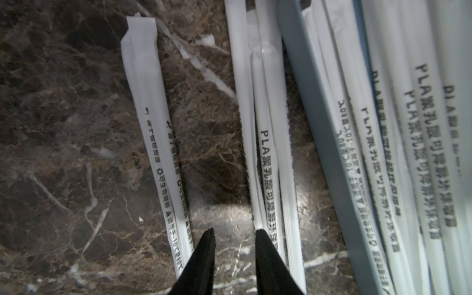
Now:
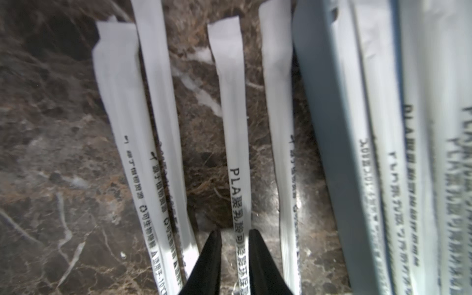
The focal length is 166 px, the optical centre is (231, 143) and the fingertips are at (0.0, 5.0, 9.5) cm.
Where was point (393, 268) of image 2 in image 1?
[378, 216]
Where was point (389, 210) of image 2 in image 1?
[368, 161]
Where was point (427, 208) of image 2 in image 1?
[400, 159]
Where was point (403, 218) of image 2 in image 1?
[380, 166]
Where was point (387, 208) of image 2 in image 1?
[367, 159]
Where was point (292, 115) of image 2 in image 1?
[285, 84]
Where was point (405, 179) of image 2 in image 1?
[378, 133]
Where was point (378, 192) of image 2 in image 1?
[358, 147]
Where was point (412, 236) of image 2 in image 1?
[391, 186]
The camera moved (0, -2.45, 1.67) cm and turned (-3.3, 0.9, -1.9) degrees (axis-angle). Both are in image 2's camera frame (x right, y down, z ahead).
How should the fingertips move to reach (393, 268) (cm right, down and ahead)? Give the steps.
Match in image 1: (378, 216)
Lens distortion: small
Corrected for the turn = (378, 216) rotated by (3.3, -0.9, 1.9) degrees = (368, 209)
Shift in y = 209 − 268 = -59 px
Pixels from centre = 209 − 143 = 66 px
Depth = (focal length × move down − pixels from centre × move ahead) / shift = (166 × (-2.45) − 66 × 1.67) / (-59) = (-406.7 − 110.22) / (-59) = -516.92 / (-59) = 8.8 cm
Right of the camera ≈ 8.6 cm
Down from the camera ≈ 6.2 cm
From the fingertips = (right, down, depth) − fingertips = (8.6, 6.2, 8.8) − (0.0, 5.0, 9.5) = (8.6, 1.2, -0.7) cm
Between the fingers? no
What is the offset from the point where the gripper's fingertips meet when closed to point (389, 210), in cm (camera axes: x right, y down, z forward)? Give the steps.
Match in image 1: (368, 161)
Lens distortion: small
Corrected for the turn = (368, 161) rotated by (3.3, -0.9, 1.9) degrees = (362, 156)
Shift in y = 156 − 210 = -54 px
Pixels from centre = 156 − 143 = 13 px
Depth = (focal length × move down − pixels from centre × move ahead) / shift = (166 × (-2.45) − 13 × 1.67) / (-54) = (-406.7 − 21.71) / (-54) = -428.41 / (-54) = 7.9 cm
Right of the camera ≈ 7.6 cm
Down from the camera ≈ 3.0 cm
From the fingertips = (right, down, depth) − fingertips = (7.6, 3.0, 7.9) − (0.0, 5.0, 9.5) = (7.6, -2.0, -1.6) cm
Between the fingers? no
